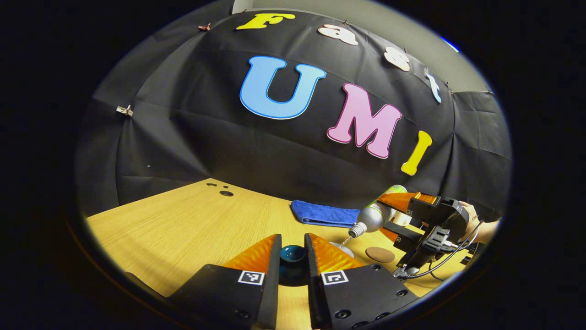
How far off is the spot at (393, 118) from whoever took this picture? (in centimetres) 60.5 cm
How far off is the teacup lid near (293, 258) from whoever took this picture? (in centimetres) 10.4 cm
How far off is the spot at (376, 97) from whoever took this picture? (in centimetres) 57.7 cm
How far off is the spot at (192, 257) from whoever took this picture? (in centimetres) 13.7 cm
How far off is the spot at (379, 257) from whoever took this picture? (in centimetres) 25.3 cm
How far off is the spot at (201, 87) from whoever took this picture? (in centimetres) 45.2 cm
